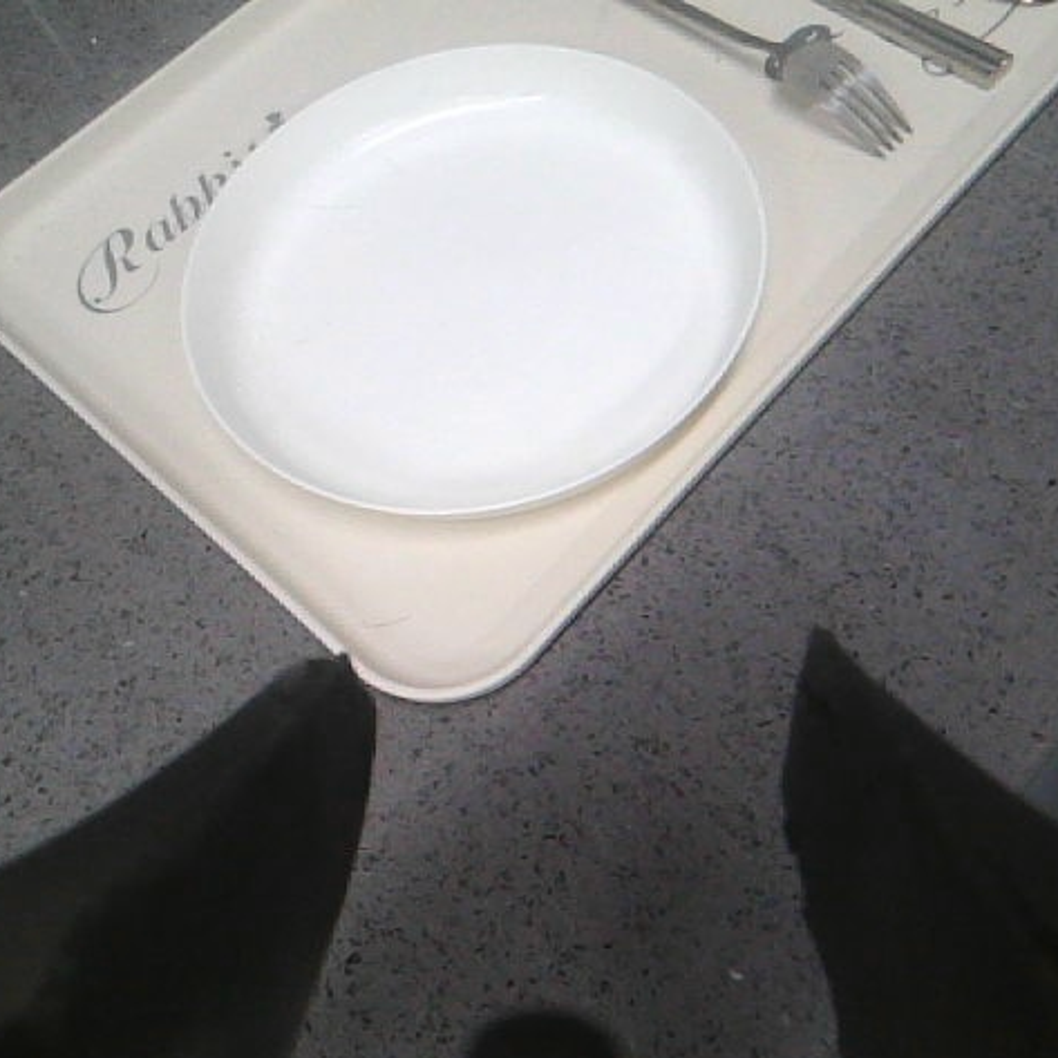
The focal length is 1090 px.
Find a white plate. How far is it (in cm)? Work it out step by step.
Pixel: (479, 274)
Endpoints: (196, 374), (754, 188)
Size in the image = sqrt((754 - 196)^2 + (374 - 188)^2) = 588 px
Physical size: about 18.4 cm
Distance from the camera = focal length * physical size / size in the image = 1090 * 18.4 / 588 = 34.1 cm
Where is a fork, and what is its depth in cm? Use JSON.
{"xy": [813, 68], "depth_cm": 38.9}
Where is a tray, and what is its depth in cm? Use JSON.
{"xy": [68, 262], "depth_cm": 39.0}
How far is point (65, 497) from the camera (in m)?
0.345
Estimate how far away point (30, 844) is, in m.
0.293
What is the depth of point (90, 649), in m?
0.319
